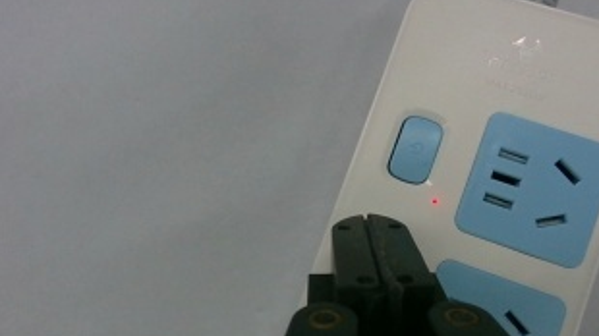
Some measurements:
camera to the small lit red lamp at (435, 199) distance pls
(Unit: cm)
11.3

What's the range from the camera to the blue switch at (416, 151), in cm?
11.5

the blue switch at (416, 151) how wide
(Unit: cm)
1.2

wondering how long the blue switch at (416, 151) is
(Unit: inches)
0.7

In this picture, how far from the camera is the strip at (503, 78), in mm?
114

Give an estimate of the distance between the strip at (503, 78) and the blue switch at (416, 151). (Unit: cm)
3.1

